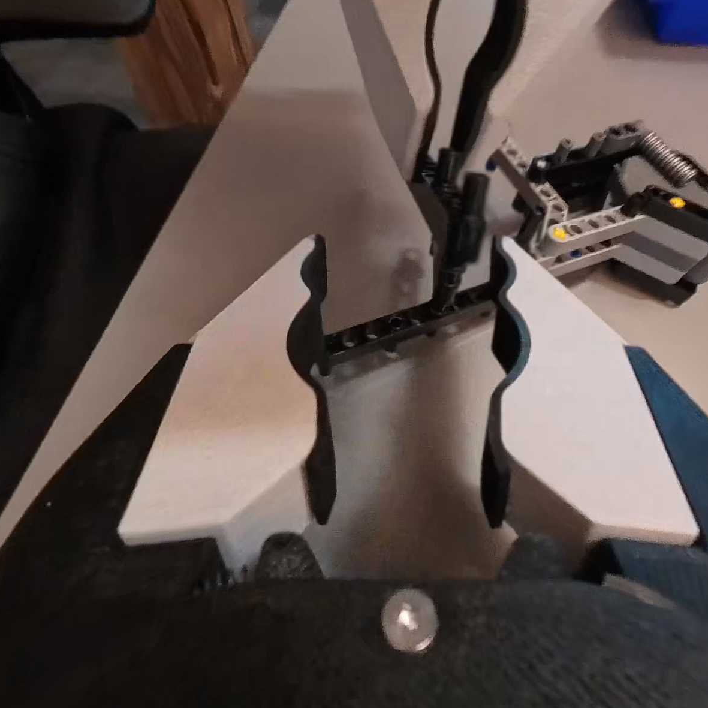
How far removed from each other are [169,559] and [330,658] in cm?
2.4

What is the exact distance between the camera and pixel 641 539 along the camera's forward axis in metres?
0.062

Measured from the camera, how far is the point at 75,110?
32.0 cm

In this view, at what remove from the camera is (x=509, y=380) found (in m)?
0.083

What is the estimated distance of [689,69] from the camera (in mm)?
230

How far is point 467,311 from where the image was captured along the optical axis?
0.163m

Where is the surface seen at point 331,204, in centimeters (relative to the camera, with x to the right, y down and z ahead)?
(-0.8, -7.0, 21.2)

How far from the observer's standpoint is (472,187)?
95 millimetres

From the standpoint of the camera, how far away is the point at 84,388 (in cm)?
18.6

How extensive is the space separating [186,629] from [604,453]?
57mm

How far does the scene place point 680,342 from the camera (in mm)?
174

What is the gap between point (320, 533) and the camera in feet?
0.531

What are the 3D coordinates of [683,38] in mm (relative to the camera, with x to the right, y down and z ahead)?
(192, -183, 233)

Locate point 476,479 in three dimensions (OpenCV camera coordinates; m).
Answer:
(0.042, 0.039, 0.163)
